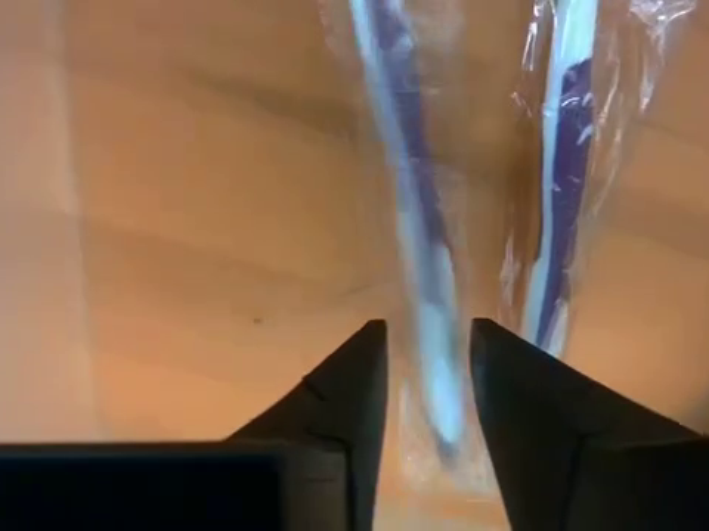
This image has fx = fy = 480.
Q: Please tell me whether the spot at pixel (x=378, y=220) or the spot at pixel (x=582, y=447) is farther from the camera.
A: the spot at pixel (x=378, y=220)
Q: From the spot at pixel (x=514, y=155), how far is the spot at pixel (x=498, y=328)?
A: 35 millimeters
Q: how far apart the spot at pixel (x=114, y=162) and the spot at pixel (x=229, y=170)
A: 25 millimeters
Q: How far into the scene is the spot at pixel (x=229, y=170), counting from the camera?
A: 102 millimeters
